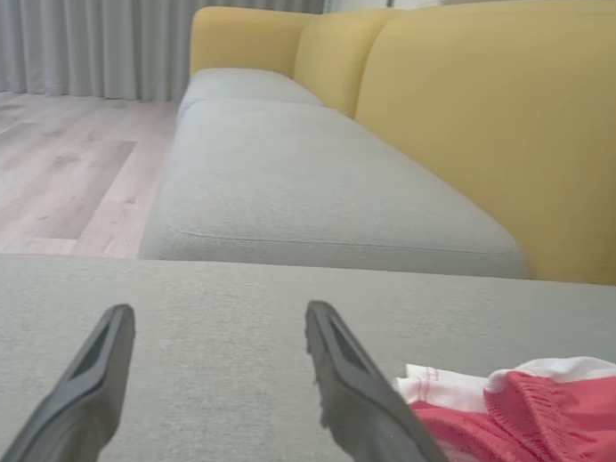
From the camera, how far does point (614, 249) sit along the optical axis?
0.66m

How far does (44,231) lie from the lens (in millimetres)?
1182

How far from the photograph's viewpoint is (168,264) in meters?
0.42

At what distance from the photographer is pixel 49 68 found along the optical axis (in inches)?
127.54

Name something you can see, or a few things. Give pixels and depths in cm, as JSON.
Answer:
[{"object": "garment", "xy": [580, 455], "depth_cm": 20.8}]

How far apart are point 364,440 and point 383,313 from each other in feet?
1.00

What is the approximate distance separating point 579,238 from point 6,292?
72.4 centimetres

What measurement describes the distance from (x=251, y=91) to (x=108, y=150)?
797 mm

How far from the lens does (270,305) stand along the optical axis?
0.36 metres

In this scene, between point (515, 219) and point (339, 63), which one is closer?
point (515, 219)

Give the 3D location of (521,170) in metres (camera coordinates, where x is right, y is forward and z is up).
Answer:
(0.340, 0.803, 0.096)

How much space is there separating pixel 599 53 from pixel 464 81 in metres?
0.32

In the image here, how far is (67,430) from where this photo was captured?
0.200 feet

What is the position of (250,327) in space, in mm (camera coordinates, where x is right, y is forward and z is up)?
(-43, 323, -72)

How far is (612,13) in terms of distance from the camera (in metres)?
0.72

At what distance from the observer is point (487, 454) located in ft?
0.71

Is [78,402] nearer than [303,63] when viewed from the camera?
Yes

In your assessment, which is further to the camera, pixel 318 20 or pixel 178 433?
pixel 318 20
